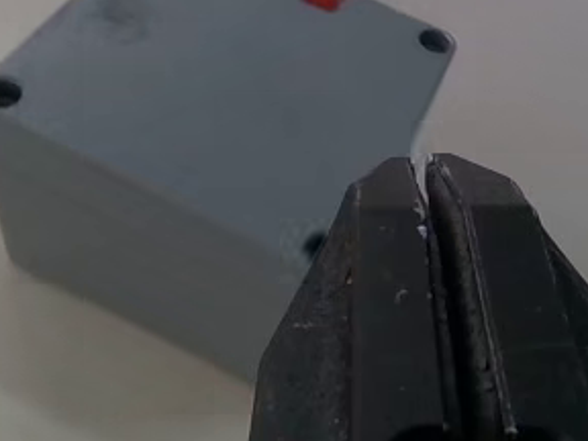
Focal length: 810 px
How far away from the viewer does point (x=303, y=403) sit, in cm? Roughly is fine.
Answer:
Approximately 7 cm.
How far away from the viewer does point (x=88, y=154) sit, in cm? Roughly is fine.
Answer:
Approximately 15 cm.
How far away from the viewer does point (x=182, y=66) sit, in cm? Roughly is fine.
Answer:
Approximately 16 cm.
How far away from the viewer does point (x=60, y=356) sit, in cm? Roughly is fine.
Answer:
Approximately 18 cm.
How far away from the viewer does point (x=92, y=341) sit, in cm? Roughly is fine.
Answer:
Approximately 19 cm.
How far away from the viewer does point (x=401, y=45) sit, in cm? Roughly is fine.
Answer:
Approximately 18 cm.
